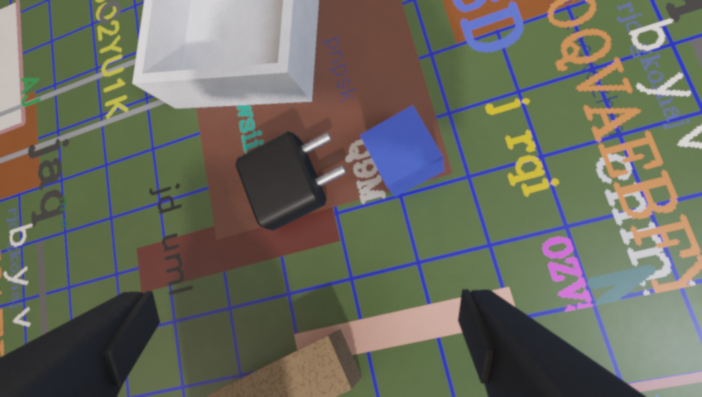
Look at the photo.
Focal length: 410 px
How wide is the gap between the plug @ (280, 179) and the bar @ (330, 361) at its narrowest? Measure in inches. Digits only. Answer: 2.3
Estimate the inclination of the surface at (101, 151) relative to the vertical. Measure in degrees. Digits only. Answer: 90
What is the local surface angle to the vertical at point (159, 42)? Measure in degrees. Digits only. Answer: 0
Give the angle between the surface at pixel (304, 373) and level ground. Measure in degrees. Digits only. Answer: 0
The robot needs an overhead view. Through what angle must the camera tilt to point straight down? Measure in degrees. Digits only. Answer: 17
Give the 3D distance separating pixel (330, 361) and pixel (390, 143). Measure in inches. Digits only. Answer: 3.8
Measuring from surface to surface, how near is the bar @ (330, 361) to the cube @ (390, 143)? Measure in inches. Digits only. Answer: 2.7
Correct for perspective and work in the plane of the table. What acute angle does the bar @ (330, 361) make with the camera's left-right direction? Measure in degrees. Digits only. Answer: 26
